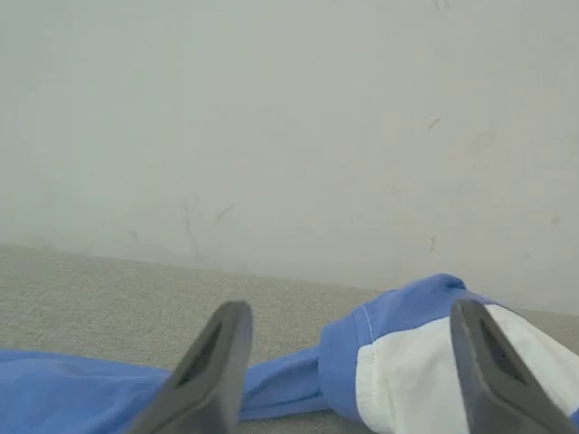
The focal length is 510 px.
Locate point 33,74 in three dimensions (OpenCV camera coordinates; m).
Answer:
(-0.239, -0.134, 0.526)

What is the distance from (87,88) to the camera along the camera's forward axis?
20.71 inches

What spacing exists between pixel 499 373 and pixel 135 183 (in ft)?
1.729

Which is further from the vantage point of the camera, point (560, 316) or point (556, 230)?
point (556, 230)

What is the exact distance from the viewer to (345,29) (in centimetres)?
47.0

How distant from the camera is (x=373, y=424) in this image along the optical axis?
0.715 feet

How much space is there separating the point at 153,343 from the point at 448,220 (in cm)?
33.8

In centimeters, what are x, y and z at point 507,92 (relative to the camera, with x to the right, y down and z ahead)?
(20.8, -12.1, 47.3)

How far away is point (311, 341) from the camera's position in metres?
0.340

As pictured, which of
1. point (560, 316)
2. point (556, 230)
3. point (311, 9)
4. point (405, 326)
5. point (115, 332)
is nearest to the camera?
point (405, 326)

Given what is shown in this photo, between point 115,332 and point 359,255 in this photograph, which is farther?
point 359,255

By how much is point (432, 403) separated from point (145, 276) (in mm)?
277

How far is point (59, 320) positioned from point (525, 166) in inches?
17.05

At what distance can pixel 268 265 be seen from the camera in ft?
1.927

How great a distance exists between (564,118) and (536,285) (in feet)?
0.649

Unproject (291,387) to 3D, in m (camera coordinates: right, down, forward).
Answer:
(0.001, 0.090, 0.266)

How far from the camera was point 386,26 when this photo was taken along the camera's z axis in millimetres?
464

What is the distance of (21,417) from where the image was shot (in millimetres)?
246

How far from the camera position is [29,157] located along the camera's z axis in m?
0.565

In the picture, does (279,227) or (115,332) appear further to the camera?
(279,227)

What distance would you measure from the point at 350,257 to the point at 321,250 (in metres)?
0.034

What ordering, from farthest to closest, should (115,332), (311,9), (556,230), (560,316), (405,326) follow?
(556,230)
(311,9)
(560,316)
(115,332)
(405,326)

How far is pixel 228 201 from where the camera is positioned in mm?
561
